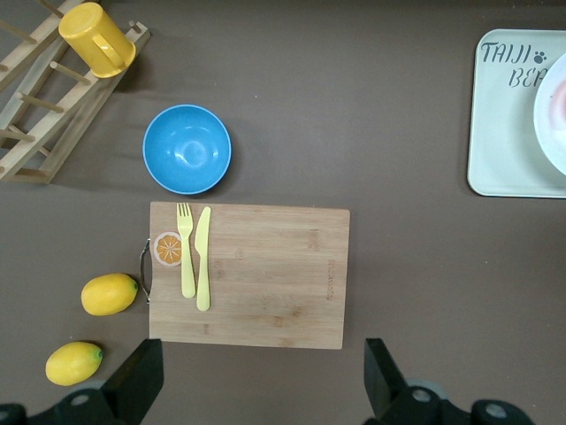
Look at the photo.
Operator: Compared with the jaws, is the orange at x=168, y=243 on the left or the right?
Robot: Hmm, left.
Operator: Compute the lateral displacement of the pale yellow plastic fork at x=183, y=210 from the center of the fingertips. Answer in cm.
Robot: Should be 16 cm left.
Operator: Along the gripper's pointing direction, how far is the fingertip plane from the orange at x=168, y=243? Answer in cm.
Robot: 40 cm in the pointing direction.
Operator: how far ahead of the gripper tips is the pale yellow plastic fork at x=183, y=210 along its axis
Answer in cm.
Robot: Estimated 40 cm.
